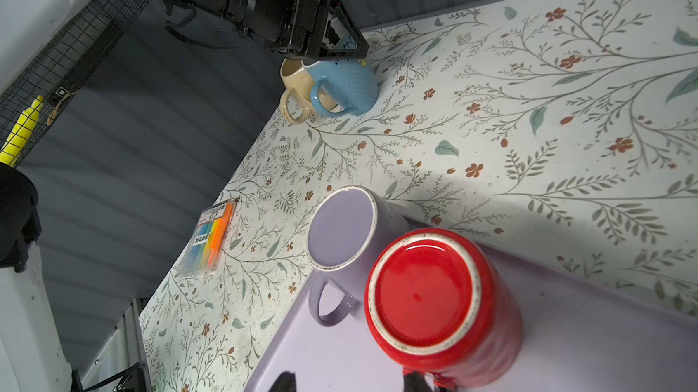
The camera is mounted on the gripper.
In the camera view, does sliding the tan mug at (296, 80) away from the red mug at (445, 325) mean moving it right or left? Left
Would a depth camera at this viewpoint give the blue mug at (346, 78) a lesser depth reading than the red mug at (445, 325)? No
Dragging both straight at the camera, does the blue mug at (346, 78) reach it before the red mug at (445, 325)? No
Suppose a detector swapped the horizontal pixel positions of the tan mug at (296, 80) and the red mug at (445, 325), with x growing rightward. Would the x-value it gives the tan mug at (296, 80) be too large or too small? Too large
Sweeping a ruler's edge top-to-bottom across the picture, which object does it meet first, the lilac mug at (354, 226) or the tan mug at (296, 80)? The tan mug
If this photo were converted to a disparity image with closer points shown lighter, which would be darker, the tan mug at (296, 80) or the lilac mug at (354, 226)? The tan mug
